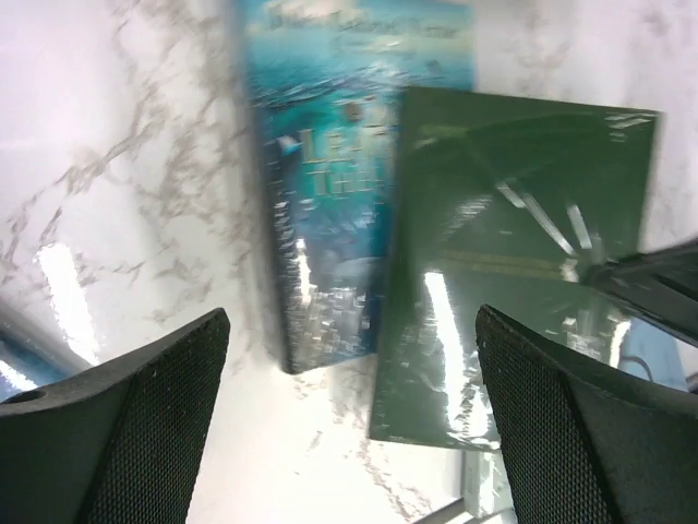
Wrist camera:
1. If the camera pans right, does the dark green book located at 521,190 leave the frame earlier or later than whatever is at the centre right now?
Later
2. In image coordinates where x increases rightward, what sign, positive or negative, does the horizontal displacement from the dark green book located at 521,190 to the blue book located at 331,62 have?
Negative
